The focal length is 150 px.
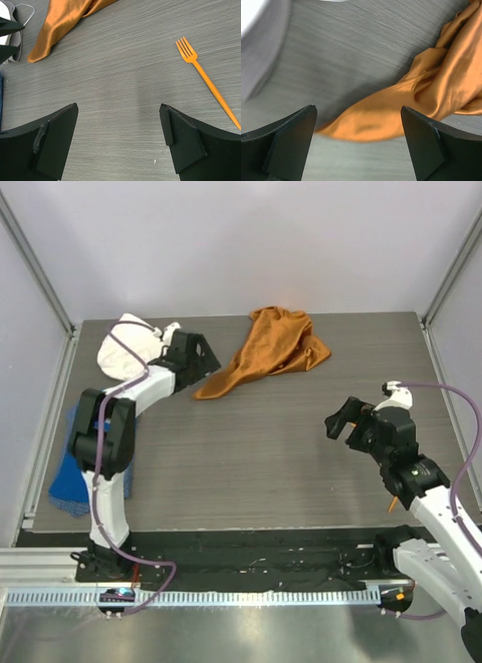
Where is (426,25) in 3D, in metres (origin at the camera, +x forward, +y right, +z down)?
(0.245, 0.108, -0.110)

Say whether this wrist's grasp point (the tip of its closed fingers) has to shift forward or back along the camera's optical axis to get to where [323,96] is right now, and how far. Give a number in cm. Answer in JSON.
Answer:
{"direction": "forward", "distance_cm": 4.3}

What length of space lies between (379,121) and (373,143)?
0.178 ft

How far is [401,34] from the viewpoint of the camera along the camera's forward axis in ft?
0.748

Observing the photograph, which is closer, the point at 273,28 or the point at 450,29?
the point at 273,28

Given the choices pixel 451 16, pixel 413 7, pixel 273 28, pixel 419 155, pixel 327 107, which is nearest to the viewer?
pixel 419 155

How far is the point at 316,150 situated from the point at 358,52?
0.144 meters

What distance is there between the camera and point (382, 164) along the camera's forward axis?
0.797 feet

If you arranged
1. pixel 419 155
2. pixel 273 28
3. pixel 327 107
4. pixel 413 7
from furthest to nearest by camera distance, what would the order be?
1. pixel 413 7
2. pixel 327 107
3. pixel 273 28
4. pixel 419 155

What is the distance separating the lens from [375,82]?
22.0 cm

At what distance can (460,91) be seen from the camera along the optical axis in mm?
235

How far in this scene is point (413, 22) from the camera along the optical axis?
23.4 centimetres

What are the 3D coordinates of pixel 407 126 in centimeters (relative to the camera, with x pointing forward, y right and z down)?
(13.3, 4.1, 3.2)

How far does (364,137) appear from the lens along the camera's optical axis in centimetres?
20.1

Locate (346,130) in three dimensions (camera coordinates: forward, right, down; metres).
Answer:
(0.192, -0.020, 0.051)

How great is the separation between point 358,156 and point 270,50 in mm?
183

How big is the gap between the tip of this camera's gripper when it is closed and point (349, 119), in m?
0.046

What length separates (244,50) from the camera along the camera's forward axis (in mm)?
143

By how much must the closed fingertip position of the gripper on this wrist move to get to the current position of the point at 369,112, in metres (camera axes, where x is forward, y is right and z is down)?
(0.048, 0.013, 0.009)

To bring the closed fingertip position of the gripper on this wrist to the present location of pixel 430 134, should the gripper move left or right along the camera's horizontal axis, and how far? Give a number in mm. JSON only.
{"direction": "right", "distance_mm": 45}

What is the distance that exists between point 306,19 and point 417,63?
16.3cm

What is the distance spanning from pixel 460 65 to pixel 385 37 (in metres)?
0.123

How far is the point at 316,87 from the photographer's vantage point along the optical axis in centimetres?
18.8

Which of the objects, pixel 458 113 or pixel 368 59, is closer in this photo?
pixel 368 59

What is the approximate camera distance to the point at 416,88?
224 mm

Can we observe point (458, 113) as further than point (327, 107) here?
Yes

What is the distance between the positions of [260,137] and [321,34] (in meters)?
0.144
